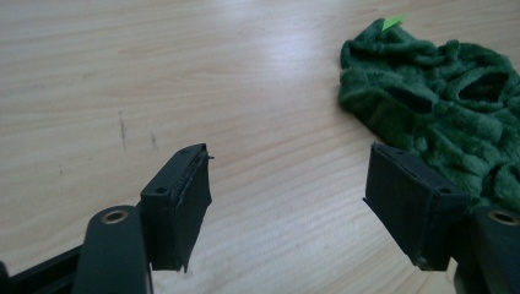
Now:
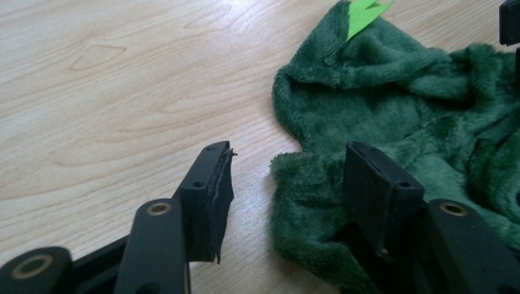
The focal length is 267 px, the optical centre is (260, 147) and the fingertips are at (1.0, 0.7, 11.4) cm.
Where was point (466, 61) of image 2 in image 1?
[444, 49]
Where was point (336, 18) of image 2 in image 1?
[377, 23]
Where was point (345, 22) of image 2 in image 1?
[381, 24]
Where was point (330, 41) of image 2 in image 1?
[373, 31]
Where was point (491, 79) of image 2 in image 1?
[455, 53]
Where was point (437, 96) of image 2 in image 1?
[428, 64]
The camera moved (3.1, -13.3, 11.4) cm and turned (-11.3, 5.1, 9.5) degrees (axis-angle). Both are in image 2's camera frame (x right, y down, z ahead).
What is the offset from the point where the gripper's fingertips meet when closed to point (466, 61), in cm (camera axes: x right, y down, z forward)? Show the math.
In image 1: (444, 49)
Lens distortion: small
Corrected for the turn = (444, 49) rotated by (11.3, -5.1, -9.5) degrees = (405, -38)
Parallax in y = -38 - 61 = -99 px
Pixels from centre = -38 - 147 = -185 px
Depth = (focal length × move down - pixels from centre × move ahead) / parallax = (267 × (-13.3) - (-185) × 11.4) / (-99) = (-3551.1 - (-2109)) / (-99) = -1442.1 / (-99) = 14.6 cm
Right of the camera = (x - centre x) × depth / focal length = (466 - 260) × 14.6 / 267 = 11.3 cm
Down from the camera = (y - centre y) × depth / focal length = (61 - 147) × 14.6 / 267 = -4.7 cm
From the fingertips = (right, down, depth) - fingertips = (11.3, -4.7, 14.6) - (1.0, 0.7, 11.4) = (10.3, -5.4, 3.2) cm
Would closing now pinch that exact spot? no
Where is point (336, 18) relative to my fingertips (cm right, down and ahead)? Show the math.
In image 1: (377, 23)
Lens distortion: small
Corrected for the turn = (377, 23) rotated by (11.3, -5.1, -9.5) degrees = (334, -61)
Parallax in y = -61 - 18 = -79 px
Pixels from centre = -61 - 147 = -208 px
Depth = (focal length × move down - pixels from centre × move ahead) / parallax = (267 × (-13.3) - (-208) × 11.4) / (-79) = (-3551.1 - (-2371.2)) / (-79) = -1179.9 / (-79) = 14.9 cm
Right of the camera = (x - centre x) × depth / focal length = (336 - 260) × 14.9 / 267 = 4.2 cm
Down from the camera = (y - centre y) × depth / focal length = (18 - 147) × 14.9 / 267 = -7.2 cm
From the fingertips = (right, down, depth) - fingertips = (4.2, -7.2, 14.9) - (1.0, 0.7, 11.4) = (3.2, -7.9, 3.5) cm
Would closing now pinch that exact spot? no
